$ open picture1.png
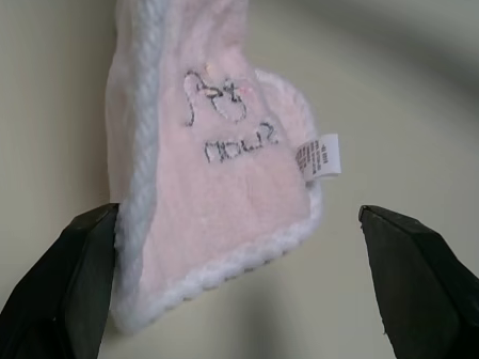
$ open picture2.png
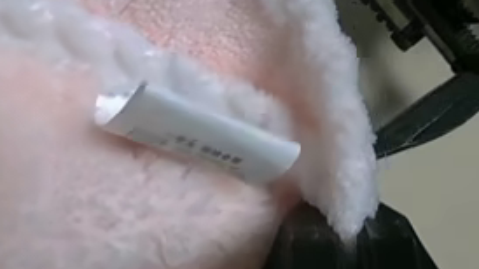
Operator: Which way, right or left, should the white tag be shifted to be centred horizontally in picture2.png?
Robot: right
